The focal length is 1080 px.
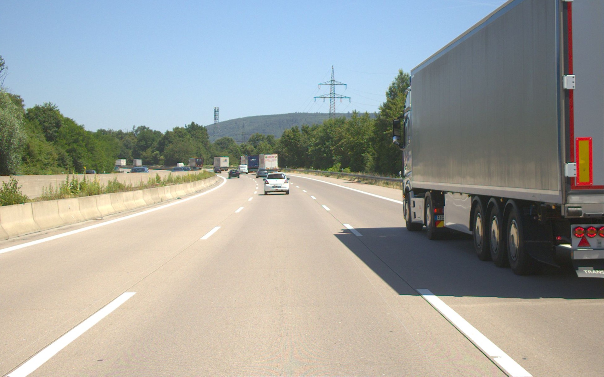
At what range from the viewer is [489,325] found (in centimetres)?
1043

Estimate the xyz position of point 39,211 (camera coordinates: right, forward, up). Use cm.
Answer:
(-741, 3067, -77)

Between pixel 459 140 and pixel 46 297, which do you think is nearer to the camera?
pixel 46 297

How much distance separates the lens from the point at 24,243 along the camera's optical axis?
2431 cm

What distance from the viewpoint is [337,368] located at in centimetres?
816

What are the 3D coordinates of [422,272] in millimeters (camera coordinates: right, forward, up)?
(1779, 15681, -1274)

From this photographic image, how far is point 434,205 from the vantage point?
24274 mm

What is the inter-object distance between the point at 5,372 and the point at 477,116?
1215 centimetres

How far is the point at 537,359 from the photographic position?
849 cm

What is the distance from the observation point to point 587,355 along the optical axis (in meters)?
8.73

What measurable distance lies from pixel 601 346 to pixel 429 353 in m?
1.54

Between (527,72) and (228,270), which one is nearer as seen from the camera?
(527,72)

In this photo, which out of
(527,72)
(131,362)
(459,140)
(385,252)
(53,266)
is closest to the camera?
(131,362)

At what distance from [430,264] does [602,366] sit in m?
8.83

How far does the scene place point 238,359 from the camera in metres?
8.60

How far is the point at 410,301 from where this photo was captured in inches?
486

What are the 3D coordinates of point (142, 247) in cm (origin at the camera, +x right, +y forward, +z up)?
(-326, 2233, -128)

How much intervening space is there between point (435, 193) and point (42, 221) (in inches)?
466

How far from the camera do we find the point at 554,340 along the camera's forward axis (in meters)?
9.48

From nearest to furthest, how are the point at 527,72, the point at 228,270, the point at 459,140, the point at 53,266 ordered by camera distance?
1. the point at 527,72
2. the point at 228,270
3. the point at 53,266
4. the point at 459,140

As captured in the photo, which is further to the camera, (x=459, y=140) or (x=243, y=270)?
(x=459, y=140)

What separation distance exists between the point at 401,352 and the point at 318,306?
323 centimetres

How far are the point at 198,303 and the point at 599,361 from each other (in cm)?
520
